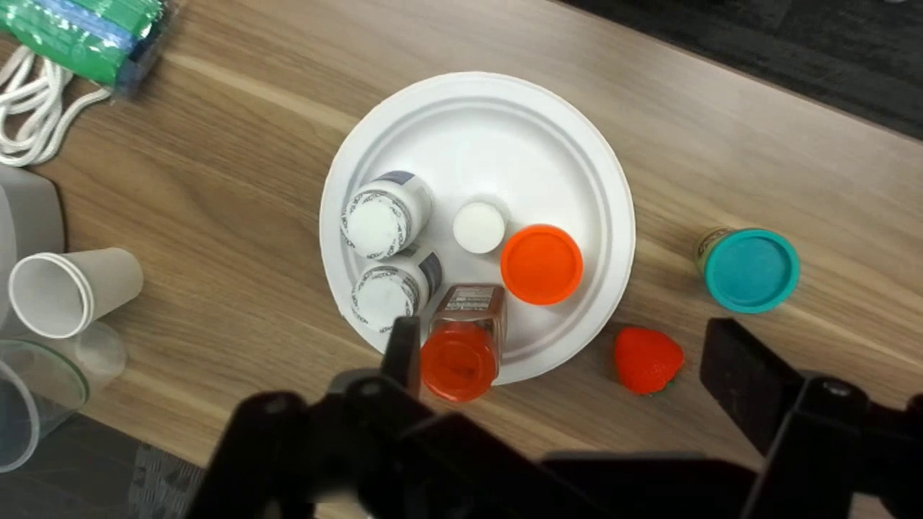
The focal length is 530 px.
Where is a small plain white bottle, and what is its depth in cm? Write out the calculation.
Location: (479, 228)
Edges: (460, 208), (498, 246)
Apparent span = sqrt((498 - 460)**2 + (246 - 208)**2) = 54 px
Actual span ~ 3.3 cm
Depth = focal length * actual span / apparent span = 530 * 3.3 / 54 = 32.4 cm
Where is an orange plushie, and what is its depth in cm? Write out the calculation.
Location: (648, 360)
Edges: (638, 394), (654, 330)
Apparent span = sqrt((654 - 638)**2 + (394 - 330)**2) = 66 px
Actual span ~ 4.4 cm
Depth = focal length * actual span / apparent span = 530 * 4.4 / 66 = 35.3 cm
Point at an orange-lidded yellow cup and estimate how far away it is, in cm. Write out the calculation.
Location: (540, 264)
Edges: (500, 265), (583, 265)
Apparent span = 583 - 500 = 83 px
Actual span ~ 5.0 cm
Depth = focal length * actual span / apparent span = 530 * 5.0 / 83 = 31.9 cm
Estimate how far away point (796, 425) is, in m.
0.095
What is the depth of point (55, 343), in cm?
39.1
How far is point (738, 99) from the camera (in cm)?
33.8
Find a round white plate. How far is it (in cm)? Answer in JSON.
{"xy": [497, 144], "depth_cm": 36.3}
